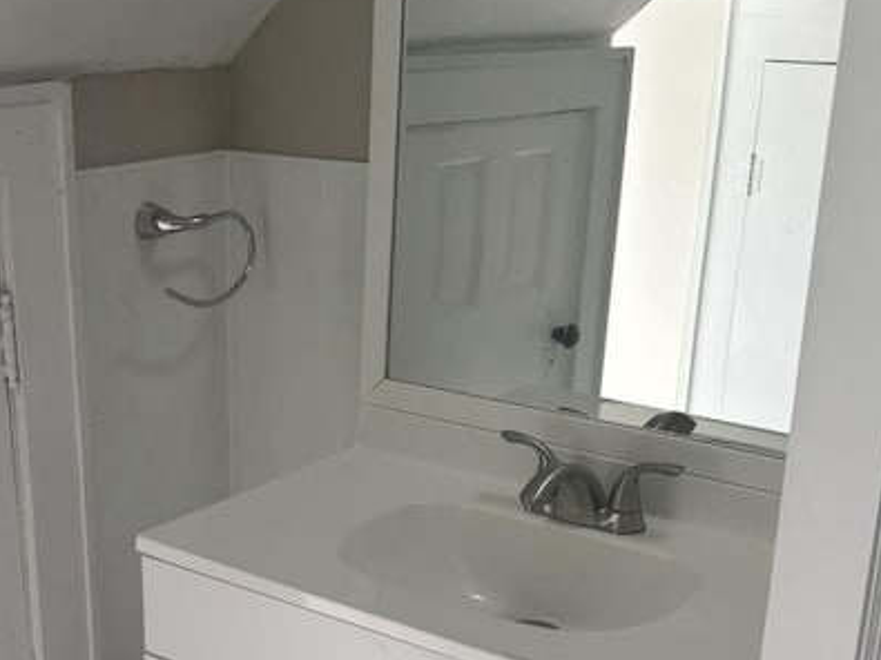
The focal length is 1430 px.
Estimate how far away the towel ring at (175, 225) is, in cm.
197.9
